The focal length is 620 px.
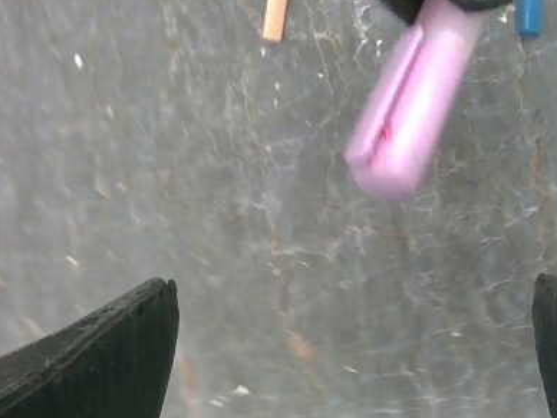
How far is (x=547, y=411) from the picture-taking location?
1.008 feet

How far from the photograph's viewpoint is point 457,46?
0.537ft

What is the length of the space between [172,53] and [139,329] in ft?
1.178

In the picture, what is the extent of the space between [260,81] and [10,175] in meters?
0.265

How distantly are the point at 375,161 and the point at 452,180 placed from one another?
19.3 cm

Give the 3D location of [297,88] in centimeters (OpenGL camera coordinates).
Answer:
(1.4, 7.7, -39.7)

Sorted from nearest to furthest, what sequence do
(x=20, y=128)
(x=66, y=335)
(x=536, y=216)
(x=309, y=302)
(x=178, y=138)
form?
(x=66, y=335) → (x=536, y=216) → (x=309, y=302) → (x=178, y=138) → (x=20, y=128)

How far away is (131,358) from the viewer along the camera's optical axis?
12.3cm

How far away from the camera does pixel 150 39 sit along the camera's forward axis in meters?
0.470

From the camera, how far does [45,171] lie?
1.752 ft

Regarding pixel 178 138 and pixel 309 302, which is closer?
pixel 309 302

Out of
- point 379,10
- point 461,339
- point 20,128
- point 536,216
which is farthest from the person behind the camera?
point 20,128

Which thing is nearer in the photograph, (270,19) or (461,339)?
(461,339)

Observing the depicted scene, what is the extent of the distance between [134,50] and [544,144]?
1.013 feet

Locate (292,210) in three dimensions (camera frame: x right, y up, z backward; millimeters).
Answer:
(10, -1, -399)

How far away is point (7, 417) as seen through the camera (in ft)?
0.271

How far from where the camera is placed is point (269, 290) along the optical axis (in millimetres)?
408

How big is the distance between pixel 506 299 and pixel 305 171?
146 millimetres

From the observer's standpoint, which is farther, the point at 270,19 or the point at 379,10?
the point at 270,19

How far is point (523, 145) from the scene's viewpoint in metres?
0.316

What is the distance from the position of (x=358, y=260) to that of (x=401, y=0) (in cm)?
21.7

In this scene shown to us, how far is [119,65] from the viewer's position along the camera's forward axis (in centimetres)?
48.7

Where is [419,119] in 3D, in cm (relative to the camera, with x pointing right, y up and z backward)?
(3.7, 2.3, -15.9)
